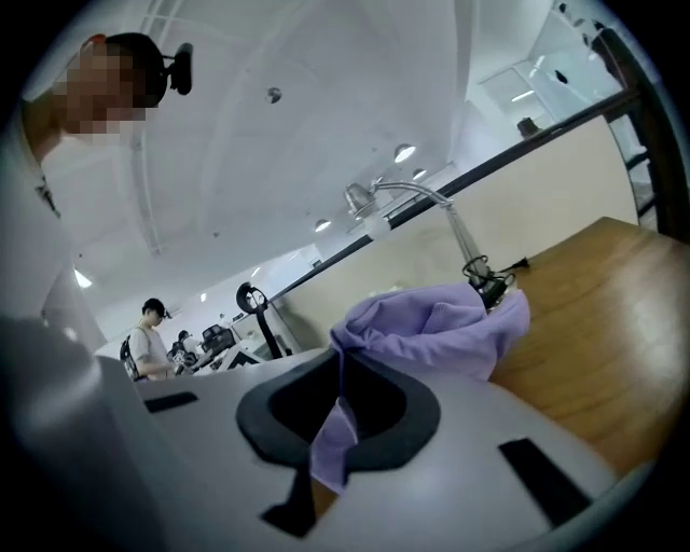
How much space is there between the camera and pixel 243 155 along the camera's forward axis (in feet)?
7.30

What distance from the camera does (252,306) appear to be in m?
0.78

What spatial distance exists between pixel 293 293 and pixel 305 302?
0.10 m

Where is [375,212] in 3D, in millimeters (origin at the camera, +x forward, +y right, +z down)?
(309, 62, -112)

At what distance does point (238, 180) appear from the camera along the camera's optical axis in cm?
262.8

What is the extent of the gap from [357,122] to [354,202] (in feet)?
11.97

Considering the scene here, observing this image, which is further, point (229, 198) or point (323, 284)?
point (229, 198)

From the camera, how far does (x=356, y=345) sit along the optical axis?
0.10 meters

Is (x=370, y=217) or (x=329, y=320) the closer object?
(x=370, y=217)

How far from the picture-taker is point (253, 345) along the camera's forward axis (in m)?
1.21

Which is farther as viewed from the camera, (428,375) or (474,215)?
(474,215)

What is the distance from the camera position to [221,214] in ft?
9.60

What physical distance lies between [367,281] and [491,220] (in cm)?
44.3

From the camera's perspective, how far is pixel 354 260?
0.60m

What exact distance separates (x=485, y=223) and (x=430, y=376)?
1.528 ft

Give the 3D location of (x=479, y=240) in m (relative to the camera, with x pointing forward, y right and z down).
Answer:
(0.365, 0.368, -0.078)

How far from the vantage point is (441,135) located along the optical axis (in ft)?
9.15
